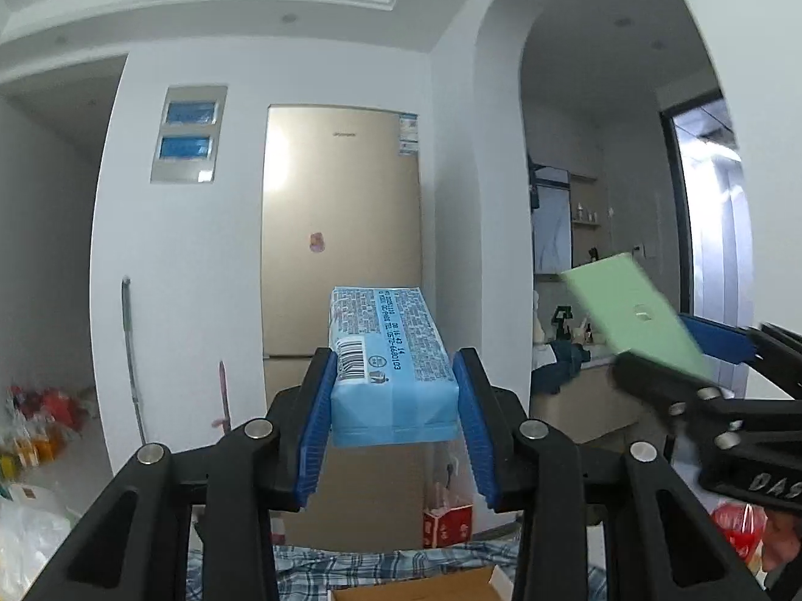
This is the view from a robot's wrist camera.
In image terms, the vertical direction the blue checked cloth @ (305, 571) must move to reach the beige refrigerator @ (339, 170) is up.
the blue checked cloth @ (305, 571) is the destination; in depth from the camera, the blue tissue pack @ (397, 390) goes farther
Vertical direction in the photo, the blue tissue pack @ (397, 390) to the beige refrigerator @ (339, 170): up.
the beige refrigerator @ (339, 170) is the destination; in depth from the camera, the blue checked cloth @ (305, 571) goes farther
